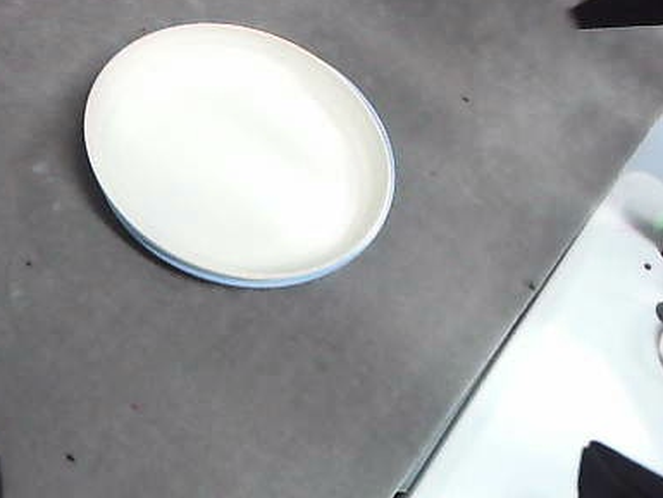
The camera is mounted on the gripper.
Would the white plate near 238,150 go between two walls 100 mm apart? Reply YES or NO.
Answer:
NO
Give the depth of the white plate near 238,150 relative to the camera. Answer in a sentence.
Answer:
It's about 539 mm away.
